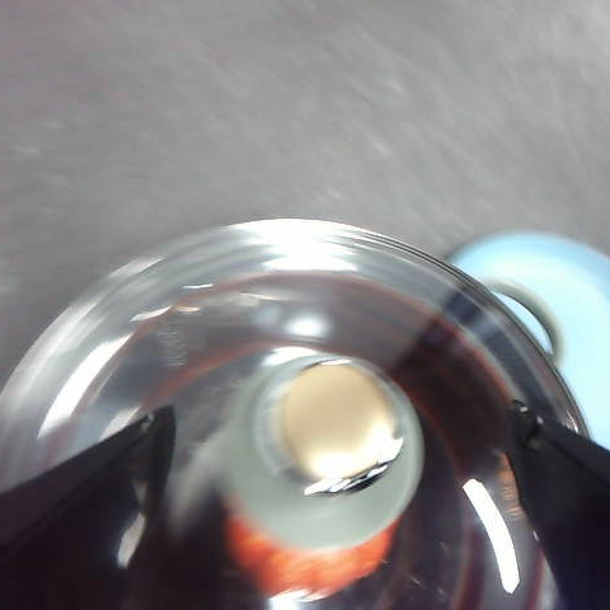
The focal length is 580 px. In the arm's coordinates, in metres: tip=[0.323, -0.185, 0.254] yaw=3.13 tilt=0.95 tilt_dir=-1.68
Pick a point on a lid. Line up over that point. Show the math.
Lid: pixel (372, 502)
Spot straight below the gripper: (317, 488)
Error right in the picture ≈ 0.020 m
Error up in the picture ≈ 0.001 m
Picture right, in the arm's axes = (cos(yaw), sin(yaw)) = (cos(3.13), sin(3.13)) = (-1.000, 0.012)
Picture up, in the arm's axes = (-sin(yaw), cos(yaw)) = (-0.012, -1.000)
Move = error right × picture right + error up × picture up = 0.020 × (-1.000, 0.012) + 0.001 × (-0.012, -1.000) = (-0.020, -0.001) m
Goal = tip + move = (0.323, -0.185) + (-0.020, -0.001) = (0.303, -0.186) m
Distance to move = √((-0.020)² + (-0.001)²) = 0.02002 m
Lined up already (within 0.02 m)? 0.02002 ≥ 0.02, so no
